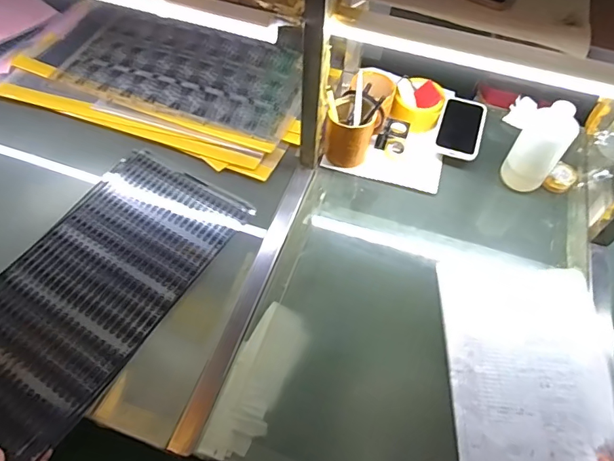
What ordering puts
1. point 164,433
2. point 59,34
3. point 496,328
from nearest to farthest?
point 164,433
point 496,328
point 59,34

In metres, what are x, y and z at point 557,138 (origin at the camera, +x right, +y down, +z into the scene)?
(0.400, -0.148, 0.713)

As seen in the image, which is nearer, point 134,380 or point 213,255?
point 134,380

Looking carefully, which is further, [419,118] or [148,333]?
[419,118]

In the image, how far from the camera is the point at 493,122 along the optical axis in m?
0.92

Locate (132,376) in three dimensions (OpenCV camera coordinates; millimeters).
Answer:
(-237, 196, 622)

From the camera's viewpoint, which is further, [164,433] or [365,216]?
[365,216]

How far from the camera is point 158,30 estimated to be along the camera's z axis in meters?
1.05

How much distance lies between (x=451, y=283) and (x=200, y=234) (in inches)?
16.02

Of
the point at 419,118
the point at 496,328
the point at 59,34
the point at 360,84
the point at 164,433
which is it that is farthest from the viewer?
the point at 59,34

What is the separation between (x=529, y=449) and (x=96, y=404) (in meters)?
0.56

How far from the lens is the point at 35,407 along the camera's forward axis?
0.60 m

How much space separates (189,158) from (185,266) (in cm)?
22.9

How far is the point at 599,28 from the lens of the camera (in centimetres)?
164.5

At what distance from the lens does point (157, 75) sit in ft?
3.10

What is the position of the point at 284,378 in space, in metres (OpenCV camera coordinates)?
(-0.031, 0.206, 0.645)

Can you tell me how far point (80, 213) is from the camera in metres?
0.75

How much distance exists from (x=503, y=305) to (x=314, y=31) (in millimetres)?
486

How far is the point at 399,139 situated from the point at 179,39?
0.58m

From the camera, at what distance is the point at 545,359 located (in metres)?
0.65

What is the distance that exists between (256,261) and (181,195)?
0.617ft

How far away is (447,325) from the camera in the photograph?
66.8 centimetres

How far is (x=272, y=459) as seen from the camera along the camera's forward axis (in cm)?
59.1
